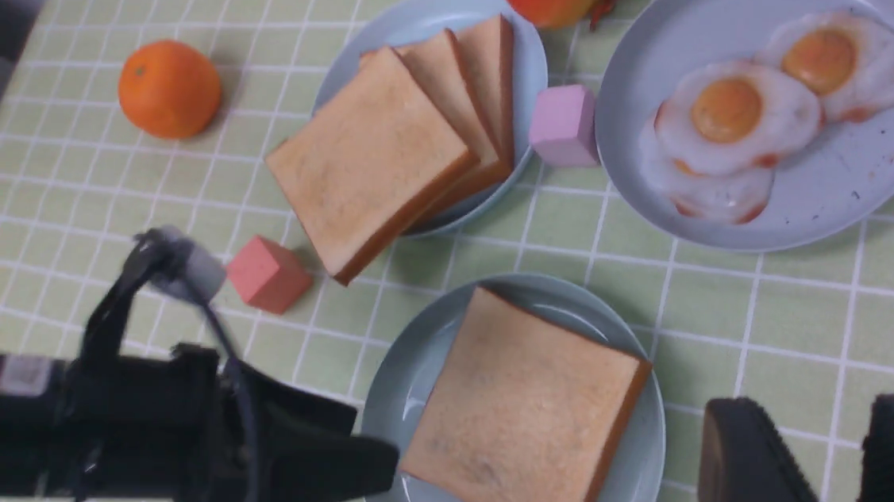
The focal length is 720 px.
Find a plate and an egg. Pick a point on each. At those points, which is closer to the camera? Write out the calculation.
Plate: pixel (707, 24), depth ≈ 44.9 cm
Egg: pixel (834, 48), depth ≈ 40.4 cm
Comparison: 40.4 < 44.9
Closer: egg
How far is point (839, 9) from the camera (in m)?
0.42
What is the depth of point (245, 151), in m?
0.58
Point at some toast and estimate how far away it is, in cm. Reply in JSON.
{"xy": [534, 395], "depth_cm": 39.7}
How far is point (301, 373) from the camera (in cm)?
49.8
